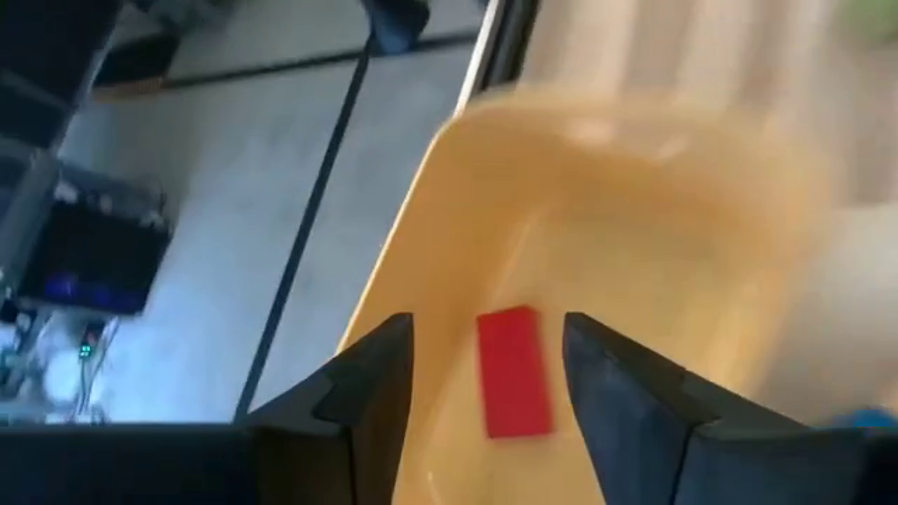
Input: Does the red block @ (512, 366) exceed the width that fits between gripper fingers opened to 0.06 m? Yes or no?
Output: no
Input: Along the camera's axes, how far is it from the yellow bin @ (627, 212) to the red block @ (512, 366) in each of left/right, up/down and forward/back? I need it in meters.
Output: left by 0.056 m, down by 0.074 m, back by 0.002 m
